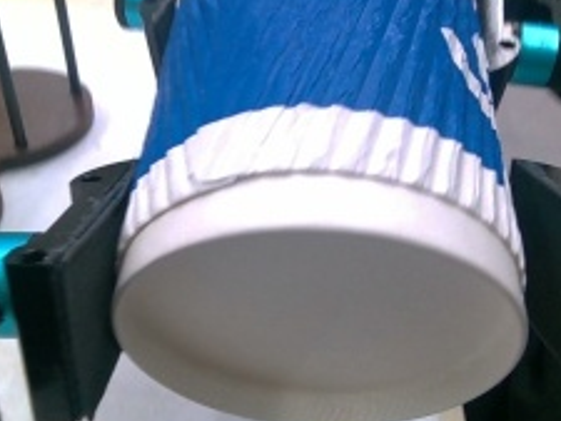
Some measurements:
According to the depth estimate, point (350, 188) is 62 mm from the camera.
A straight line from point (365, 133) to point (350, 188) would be 9 mm long.
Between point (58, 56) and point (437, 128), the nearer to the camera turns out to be point (437, 128).
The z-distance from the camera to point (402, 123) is 69 mm.
